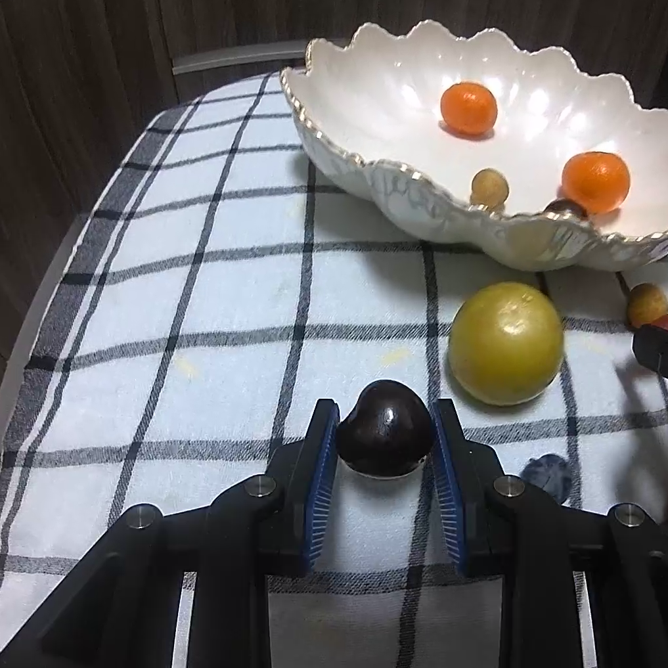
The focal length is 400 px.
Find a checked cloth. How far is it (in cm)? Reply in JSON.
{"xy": [225, 292], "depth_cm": 19.0}
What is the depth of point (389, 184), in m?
0.153
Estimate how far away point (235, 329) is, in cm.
17.8
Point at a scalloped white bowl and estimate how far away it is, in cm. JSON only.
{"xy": [364, 102], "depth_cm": 27.6}
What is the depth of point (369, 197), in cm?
18.0
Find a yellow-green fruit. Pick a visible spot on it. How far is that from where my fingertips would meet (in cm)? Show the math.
Where the fingertips would meet: pixel (381, 414), depth ≈ 13.1 cm
Yellow-green fruit: pixel (506, 334), depth ≈ 13.9 cm
Ahead = object depth − fingertip depth = 13.9 − 13.1 = 0.8 cm
Right of the fingertips ≈ 4.4 cm
Down from the fingertips ≈ -2.6 cm
Straight-line distance = √(ahead² + right² + down²) = √(0.8² + 4.4² + (-2.6)²) = 5.2 cm
